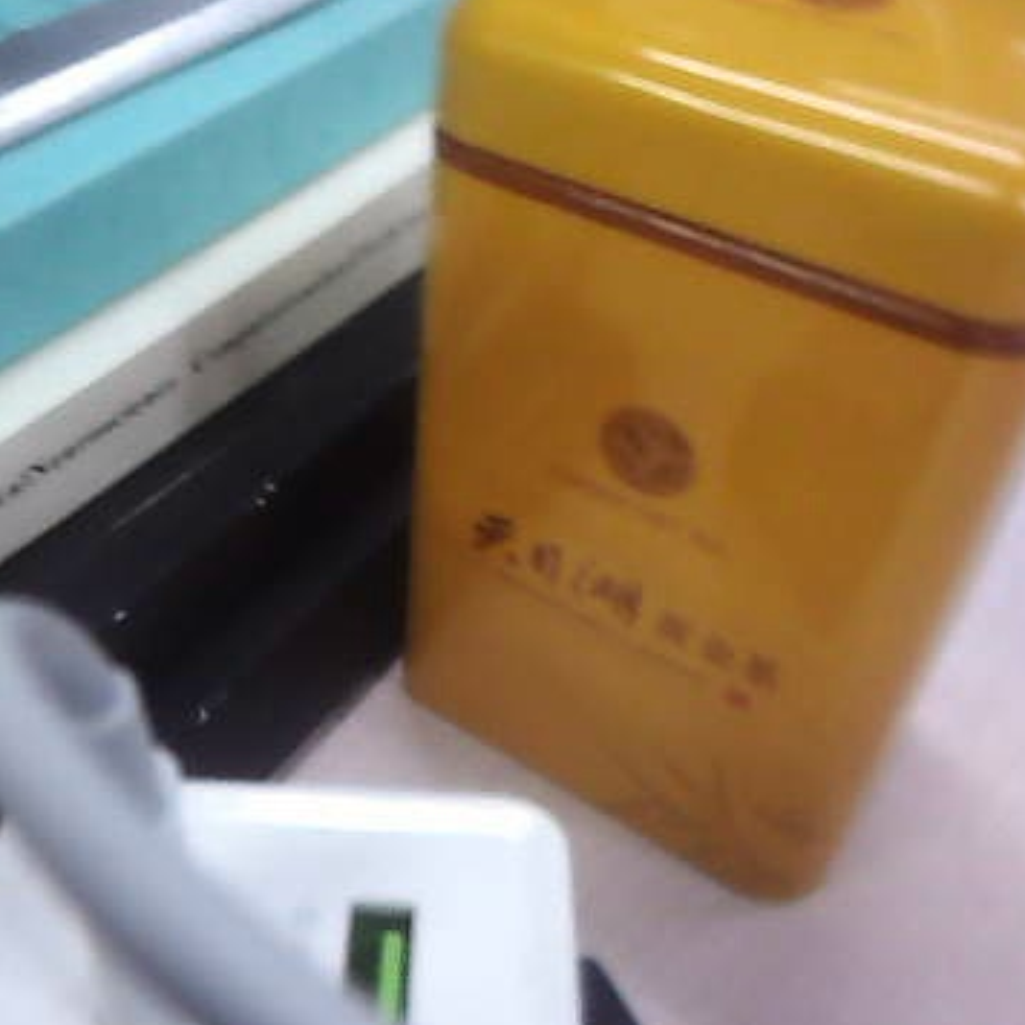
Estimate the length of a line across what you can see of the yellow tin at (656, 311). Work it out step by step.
Real span ≈ 7.7 cm
Endpoints: (437, 206), (1000, 477)
Apparent span = √((1000 - 437)² + (477 - 206)²) = 625 px
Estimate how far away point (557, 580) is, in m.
0.20
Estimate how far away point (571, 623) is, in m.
0.20
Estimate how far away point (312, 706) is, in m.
0.23
